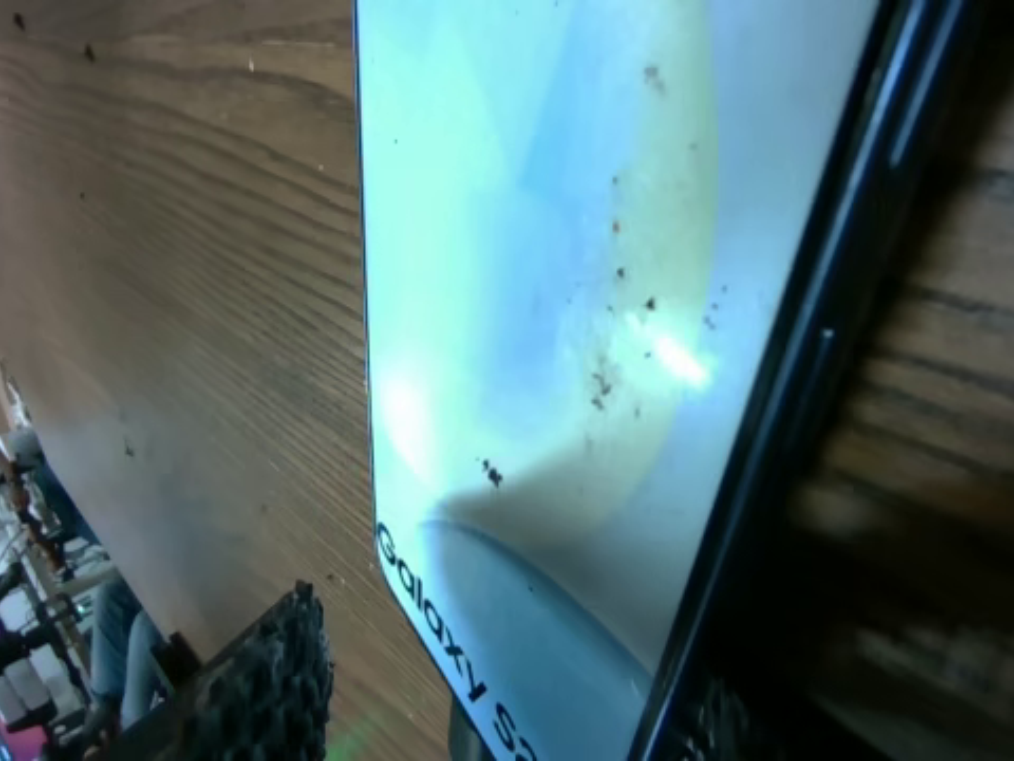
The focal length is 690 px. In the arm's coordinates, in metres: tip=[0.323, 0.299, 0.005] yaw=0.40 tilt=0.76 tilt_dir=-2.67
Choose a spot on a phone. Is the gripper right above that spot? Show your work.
Phone: pixel (639, 165)
Spot straight below the gripper: (513, 624)
Error right in the image ≈ 0.012 m
Error up in the image ≈ 0.063 m
Image right, in the arm's axes = (cos(yaw), sin(yaw)) = (cos(0.40), sin(0.40)) = (0.921, 0.389)
Image up, in the arm's axes = (-sin(yaw), cos(yaw)) = (-0.389, 0.921)
Move = error right * image right + error up * image up = 0.012 * (0.921, 0.389) + 0.063 * (-0.389, 0.921) = (-0.013, 0.063) m
New position = tip + move = (0.323, 0.299) + (-0.013, 0.063) = (0.310, 0.362) m
Distance to move = sqrt((-0.013)^2 + 0.063^2) = 0.064 m
Lined up (within 0.02 m)? 0.064 >= 0.02, so no
